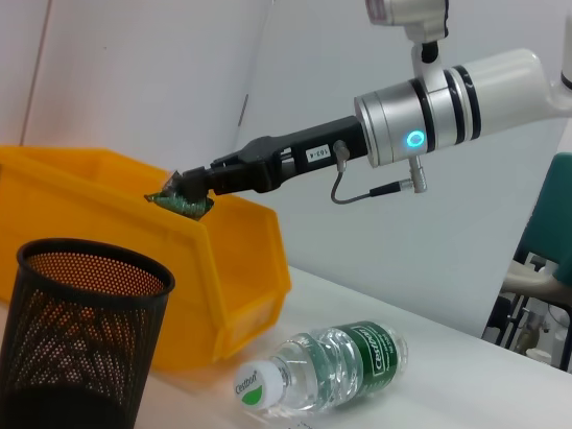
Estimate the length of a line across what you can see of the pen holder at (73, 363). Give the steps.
Actual size ≈ 7.7 cm
Opposite edges: (2, 343), (148, 371)
Size in pixels = sqrt((148 - 2)^2 + (371 - 343)^2) = 149 px
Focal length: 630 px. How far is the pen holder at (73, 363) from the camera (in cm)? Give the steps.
Depth = focal length * actual size / size in pixels = 630 * 7.7 / 149 = 32.6 cm
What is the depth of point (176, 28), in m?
0.656
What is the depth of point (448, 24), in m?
0.786
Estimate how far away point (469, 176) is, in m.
0.807
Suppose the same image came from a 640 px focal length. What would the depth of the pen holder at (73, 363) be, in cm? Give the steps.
Depth = focal length * actual size / size in pixels = 640 * 7.7 / 149 = 33.1 cm
